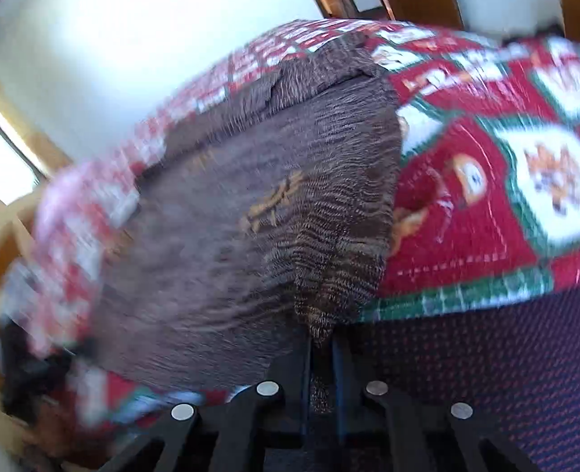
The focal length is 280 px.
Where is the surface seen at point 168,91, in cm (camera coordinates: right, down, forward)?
(-108.2, -127.0, 201.8)

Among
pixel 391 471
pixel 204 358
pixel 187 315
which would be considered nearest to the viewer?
pixel 391 471

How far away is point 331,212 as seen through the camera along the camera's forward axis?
13.2cm

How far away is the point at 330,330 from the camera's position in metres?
0.106

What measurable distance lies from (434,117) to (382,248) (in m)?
0.099

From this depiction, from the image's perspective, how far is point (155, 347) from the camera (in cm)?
17.0

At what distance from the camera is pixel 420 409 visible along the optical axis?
57mm

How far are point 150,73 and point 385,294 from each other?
2587mm

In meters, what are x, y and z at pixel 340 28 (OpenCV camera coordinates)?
(0.103, -0.504, 0.522)

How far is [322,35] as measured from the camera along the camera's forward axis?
532mm

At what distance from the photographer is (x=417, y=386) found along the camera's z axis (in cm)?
8.5

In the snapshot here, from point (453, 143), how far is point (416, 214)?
0.051m

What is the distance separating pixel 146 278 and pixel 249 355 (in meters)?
0.184

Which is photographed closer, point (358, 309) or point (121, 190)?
point (358, 309)

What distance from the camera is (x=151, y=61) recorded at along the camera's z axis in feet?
5.874

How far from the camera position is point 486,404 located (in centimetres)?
6.6

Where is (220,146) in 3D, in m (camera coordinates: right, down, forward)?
(-0.090, -0.115, 0.334)

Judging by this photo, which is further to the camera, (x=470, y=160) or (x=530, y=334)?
(x=470, y=160)

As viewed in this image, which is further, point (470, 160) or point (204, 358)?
point (204, 358)

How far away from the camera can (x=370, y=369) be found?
7.9 centimetres

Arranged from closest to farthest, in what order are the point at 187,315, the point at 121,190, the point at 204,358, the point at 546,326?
1. the point at 546,326
2. the point at 204,358
3. the point at 187,315
4. the point at 121,190

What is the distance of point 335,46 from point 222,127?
0.204 m

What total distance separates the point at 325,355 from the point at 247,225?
0.345ft
